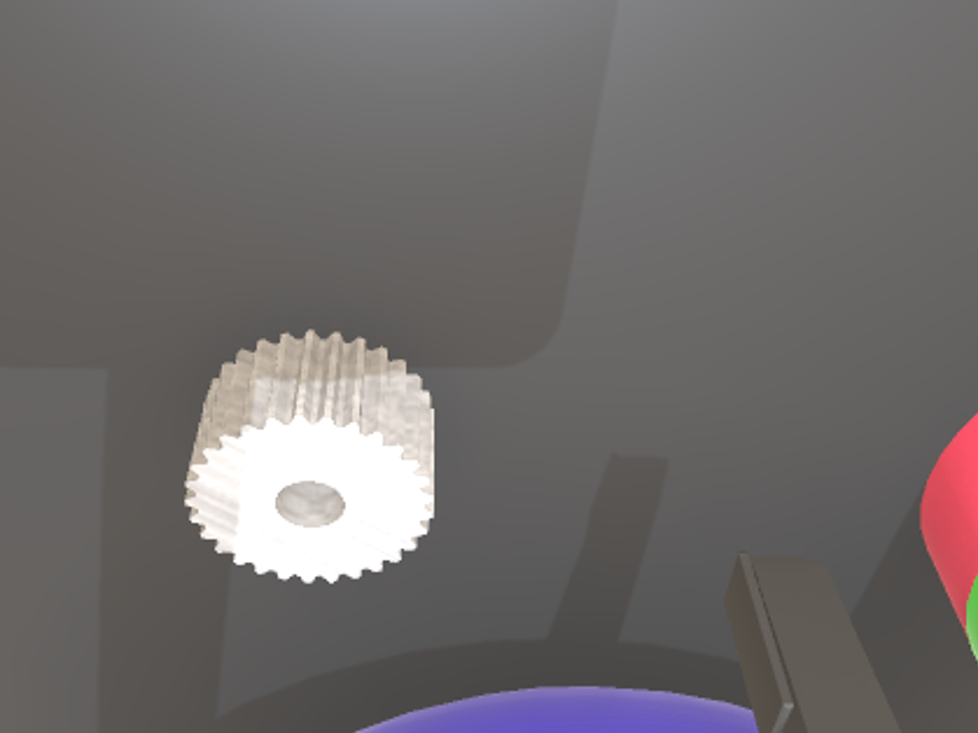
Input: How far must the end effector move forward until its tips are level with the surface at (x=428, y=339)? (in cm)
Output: Approx. 3.3 cm.
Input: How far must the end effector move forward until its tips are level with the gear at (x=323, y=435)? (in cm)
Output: Approx. 2.0 cm.
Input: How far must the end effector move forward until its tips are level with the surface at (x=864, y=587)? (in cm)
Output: Approx. 3.1 cm.
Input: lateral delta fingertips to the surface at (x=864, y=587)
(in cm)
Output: 7.4 cm to the right, more or less.
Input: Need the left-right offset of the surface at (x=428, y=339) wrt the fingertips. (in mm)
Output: Should be 14 mm to the right.
